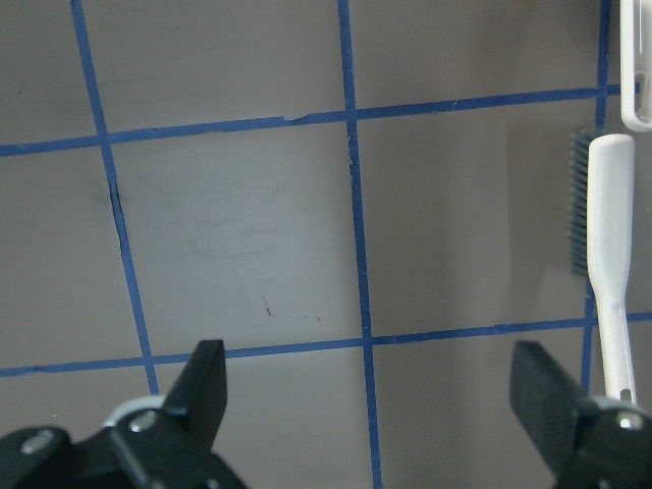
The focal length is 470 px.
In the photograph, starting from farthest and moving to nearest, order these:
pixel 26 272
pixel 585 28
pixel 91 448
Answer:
pixel 26 272 > pixel 585 28 > pixel 91 448

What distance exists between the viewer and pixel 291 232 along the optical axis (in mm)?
474

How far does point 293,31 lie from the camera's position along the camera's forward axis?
0.434m

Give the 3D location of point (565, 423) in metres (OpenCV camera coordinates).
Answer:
(0.054, 0.041, 0.107)

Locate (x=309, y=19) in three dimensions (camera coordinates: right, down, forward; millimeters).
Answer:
(-20, -205, 432)

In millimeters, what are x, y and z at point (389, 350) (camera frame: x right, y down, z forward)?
(62, 113, 496)

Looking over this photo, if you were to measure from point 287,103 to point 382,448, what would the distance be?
37.6 centimetres

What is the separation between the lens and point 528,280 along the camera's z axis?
0.482 m

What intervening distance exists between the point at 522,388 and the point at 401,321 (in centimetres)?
36.1

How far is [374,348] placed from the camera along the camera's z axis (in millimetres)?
496

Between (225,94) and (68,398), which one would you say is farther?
(68,398)

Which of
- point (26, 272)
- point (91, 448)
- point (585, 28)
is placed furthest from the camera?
point (26, 272)

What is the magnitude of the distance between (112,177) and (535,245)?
42.6 cm

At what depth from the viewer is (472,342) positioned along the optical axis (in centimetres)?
49.3

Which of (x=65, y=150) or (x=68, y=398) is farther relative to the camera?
(x=68, y=398)

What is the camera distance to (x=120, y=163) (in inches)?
18.08

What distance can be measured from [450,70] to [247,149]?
208mm

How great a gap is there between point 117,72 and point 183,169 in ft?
0.349

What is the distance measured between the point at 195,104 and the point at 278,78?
0.272 ft

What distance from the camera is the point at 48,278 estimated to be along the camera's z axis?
0.482m

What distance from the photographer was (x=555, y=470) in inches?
4.27

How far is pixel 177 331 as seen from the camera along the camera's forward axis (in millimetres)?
494
